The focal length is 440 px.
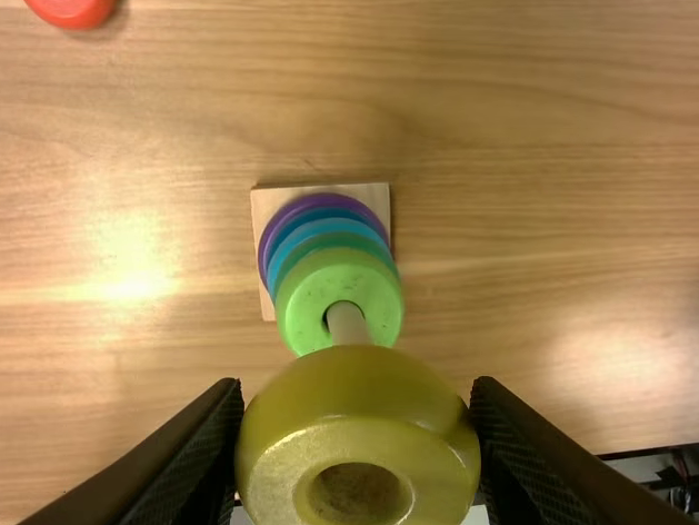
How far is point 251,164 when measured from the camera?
0.27m

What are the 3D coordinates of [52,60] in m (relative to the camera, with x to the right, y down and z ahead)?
(-0.162, -0.111, 0.236)

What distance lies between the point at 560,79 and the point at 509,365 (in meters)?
0.21

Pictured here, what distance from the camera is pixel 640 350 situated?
0.35 metres

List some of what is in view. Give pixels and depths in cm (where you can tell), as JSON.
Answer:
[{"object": "peg", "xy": [347, 325], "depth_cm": 15.7}, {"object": "yellow ring", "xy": [357, 437]}]

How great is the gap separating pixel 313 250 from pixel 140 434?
226 millimetres

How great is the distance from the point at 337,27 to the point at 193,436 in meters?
0.24

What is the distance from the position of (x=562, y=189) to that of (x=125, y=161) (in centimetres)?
28.5

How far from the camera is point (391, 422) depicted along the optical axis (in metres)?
0.07

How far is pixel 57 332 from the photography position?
28.1 centimetres

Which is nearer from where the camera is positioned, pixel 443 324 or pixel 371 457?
pixel 371 457

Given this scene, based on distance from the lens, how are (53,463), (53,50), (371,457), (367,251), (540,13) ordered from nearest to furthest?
(371,457) → (367,251) → (53,50) → (540,13) → (53,463)

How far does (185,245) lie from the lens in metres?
0.28

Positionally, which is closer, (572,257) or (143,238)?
(143,238)

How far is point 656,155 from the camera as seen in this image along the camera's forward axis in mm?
302

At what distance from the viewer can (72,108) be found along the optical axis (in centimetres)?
24.4

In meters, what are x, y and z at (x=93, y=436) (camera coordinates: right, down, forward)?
(-0.180, 0.123, 0.306)

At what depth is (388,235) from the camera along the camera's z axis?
0.882 ft
